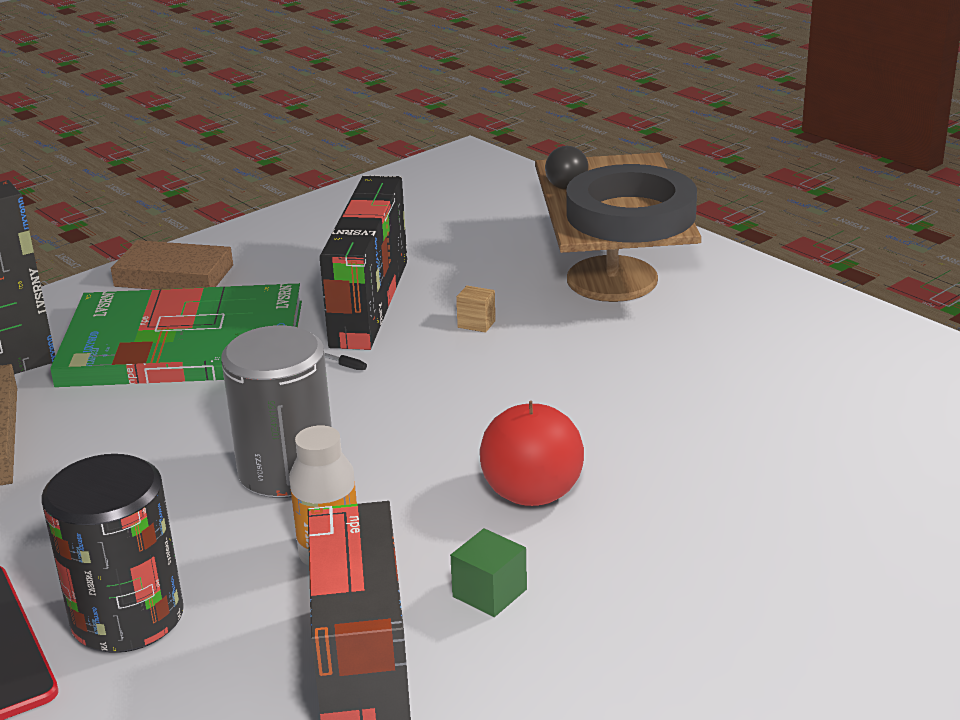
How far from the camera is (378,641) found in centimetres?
82.6

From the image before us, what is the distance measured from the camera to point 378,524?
0.91 m

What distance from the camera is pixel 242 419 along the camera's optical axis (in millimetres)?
1049

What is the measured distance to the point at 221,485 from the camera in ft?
3.60

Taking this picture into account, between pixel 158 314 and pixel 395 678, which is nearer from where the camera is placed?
pixel 395 678

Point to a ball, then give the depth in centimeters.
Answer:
(565, 165), 130.7 centimeters

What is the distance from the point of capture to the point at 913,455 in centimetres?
110.1

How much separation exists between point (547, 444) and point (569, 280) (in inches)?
14.09

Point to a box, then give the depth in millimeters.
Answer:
(364, 262), 1225 millimeters

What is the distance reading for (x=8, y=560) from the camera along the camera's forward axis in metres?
1.03

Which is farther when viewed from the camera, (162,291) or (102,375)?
(162,291)

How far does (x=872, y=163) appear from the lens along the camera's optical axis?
3.93 meters

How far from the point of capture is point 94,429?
1.17 meters

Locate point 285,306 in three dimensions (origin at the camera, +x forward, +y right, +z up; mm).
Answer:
(1301, -174, 48)

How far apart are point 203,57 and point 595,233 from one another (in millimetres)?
3899

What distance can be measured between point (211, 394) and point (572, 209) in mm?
345

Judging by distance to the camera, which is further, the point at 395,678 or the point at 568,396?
the point at 568,396

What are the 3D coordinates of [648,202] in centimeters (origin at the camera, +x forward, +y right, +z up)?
(130.3, 15.1, 14.1)

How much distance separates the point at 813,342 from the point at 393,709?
0.57 metres
